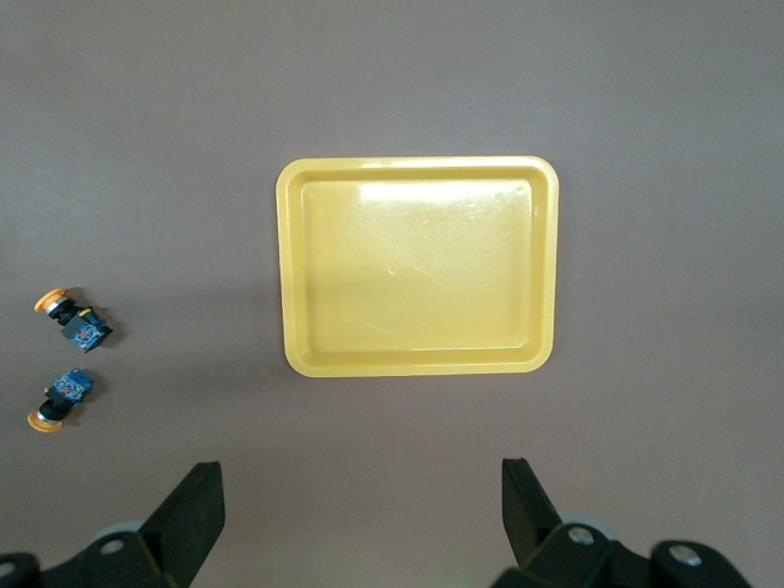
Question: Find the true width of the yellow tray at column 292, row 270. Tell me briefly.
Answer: Just about 33.3cm.

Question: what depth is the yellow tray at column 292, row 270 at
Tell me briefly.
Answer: About 57.0cm from the camera.

